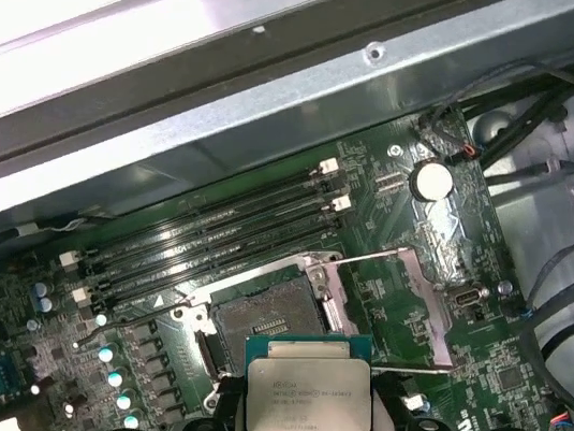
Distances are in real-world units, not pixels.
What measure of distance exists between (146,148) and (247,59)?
0.029 metres

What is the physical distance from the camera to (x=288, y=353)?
144mm

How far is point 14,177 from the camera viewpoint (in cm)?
9.3

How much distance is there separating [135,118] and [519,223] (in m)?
0.243

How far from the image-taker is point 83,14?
0.874 ft

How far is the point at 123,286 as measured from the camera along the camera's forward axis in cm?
24.2

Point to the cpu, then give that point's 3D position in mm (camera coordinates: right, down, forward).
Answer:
(308, 411), at (7, 65, 139)

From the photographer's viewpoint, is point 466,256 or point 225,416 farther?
point 466,256

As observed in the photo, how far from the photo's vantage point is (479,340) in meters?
0.245

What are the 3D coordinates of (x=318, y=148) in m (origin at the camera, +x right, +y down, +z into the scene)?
(0.018, -0.038, 0.243)

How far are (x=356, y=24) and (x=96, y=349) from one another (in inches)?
9.08

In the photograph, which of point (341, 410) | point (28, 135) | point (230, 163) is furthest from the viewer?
point (230, 163)

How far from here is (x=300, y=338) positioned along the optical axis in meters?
0.147

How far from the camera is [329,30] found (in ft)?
0.303

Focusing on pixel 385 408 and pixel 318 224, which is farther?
pixel 318 224

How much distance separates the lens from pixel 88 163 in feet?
0.306

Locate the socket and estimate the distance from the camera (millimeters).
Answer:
(263,320), 242 millimeters

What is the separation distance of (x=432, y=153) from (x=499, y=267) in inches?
3.02

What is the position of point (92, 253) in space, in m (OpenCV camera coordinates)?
(-0.110, 0.021, 0.238)
